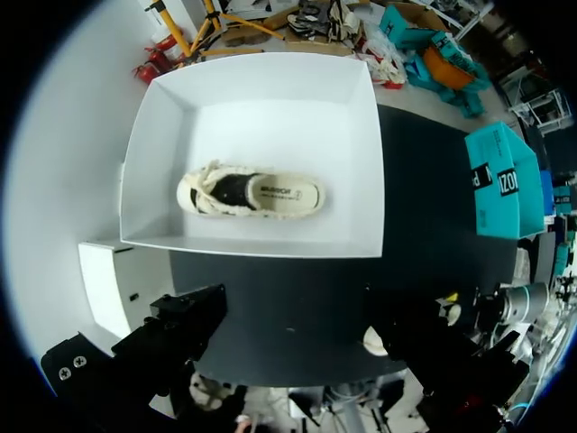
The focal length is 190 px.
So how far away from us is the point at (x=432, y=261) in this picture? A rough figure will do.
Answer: about 0.35 metres
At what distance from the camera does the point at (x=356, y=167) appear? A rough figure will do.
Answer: about 0.31 metres
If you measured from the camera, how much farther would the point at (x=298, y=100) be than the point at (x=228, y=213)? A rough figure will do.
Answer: about 0.09 metres
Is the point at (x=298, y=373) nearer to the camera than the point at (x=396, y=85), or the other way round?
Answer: the point at (x=298, y=373)
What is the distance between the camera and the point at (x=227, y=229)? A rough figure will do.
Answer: about 0.35 metres
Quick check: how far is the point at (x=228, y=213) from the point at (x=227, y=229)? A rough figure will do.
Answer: about 0.10 metres
